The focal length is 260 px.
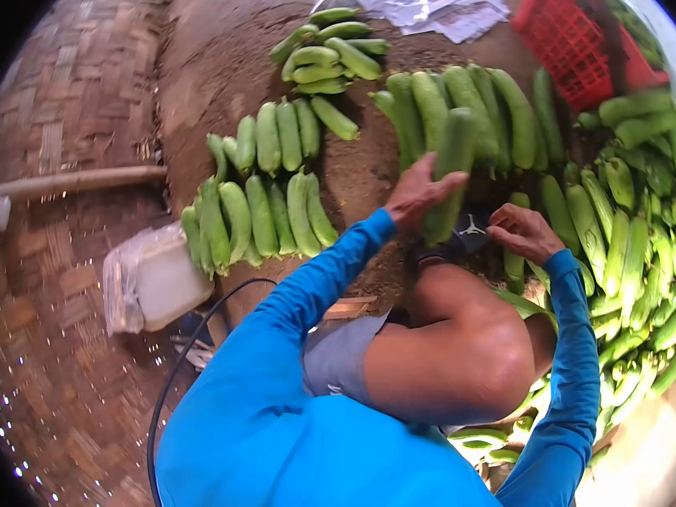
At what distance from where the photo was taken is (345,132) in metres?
0.60

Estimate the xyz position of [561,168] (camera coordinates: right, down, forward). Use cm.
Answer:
(53.0, -21.5, 42.3)

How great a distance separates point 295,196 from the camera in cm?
63.1

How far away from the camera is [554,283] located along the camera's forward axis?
26.4 cm

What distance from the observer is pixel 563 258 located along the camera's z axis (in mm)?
247

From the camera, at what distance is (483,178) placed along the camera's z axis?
1.739 feet

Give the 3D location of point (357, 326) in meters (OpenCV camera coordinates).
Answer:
(0.029, 0.112, 0.386)

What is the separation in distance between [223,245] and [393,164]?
468mm

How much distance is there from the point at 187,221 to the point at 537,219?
2.976 ft

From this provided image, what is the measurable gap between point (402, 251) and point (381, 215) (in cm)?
33.1

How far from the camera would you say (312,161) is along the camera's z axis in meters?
0.66

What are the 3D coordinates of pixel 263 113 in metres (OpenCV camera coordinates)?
(-0.196, -0.363, 0.583)

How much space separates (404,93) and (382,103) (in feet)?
0.25

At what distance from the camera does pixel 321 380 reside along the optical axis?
33.3 cm

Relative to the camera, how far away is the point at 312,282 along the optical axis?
344 millimetres

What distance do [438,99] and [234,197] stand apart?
52.3 cm

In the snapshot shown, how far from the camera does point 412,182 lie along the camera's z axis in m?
0.36

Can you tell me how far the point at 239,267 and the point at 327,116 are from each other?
1.959ft
